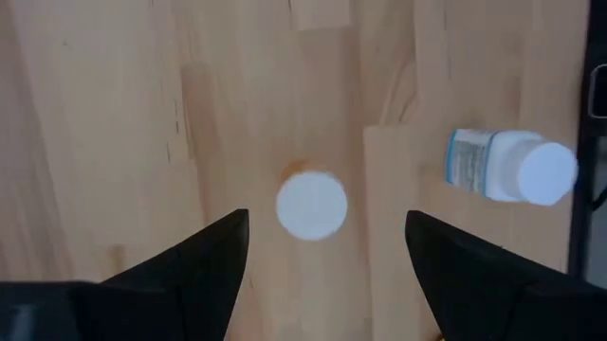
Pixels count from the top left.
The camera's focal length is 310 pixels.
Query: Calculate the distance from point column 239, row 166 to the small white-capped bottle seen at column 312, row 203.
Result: 8.6 centimetres
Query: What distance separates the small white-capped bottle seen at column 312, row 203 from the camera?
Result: 19.4 centimetres
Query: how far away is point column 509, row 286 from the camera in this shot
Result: 6.2 centimetres
